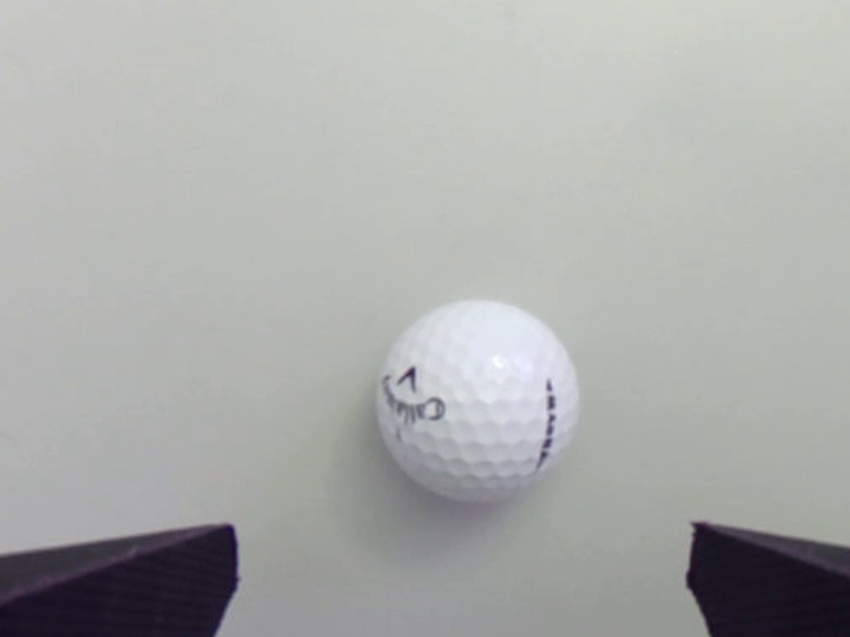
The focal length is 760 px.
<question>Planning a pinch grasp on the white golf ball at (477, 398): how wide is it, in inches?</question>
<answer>1.6</answer>
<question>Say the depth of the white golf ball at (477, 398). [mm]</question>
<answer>143</answer>
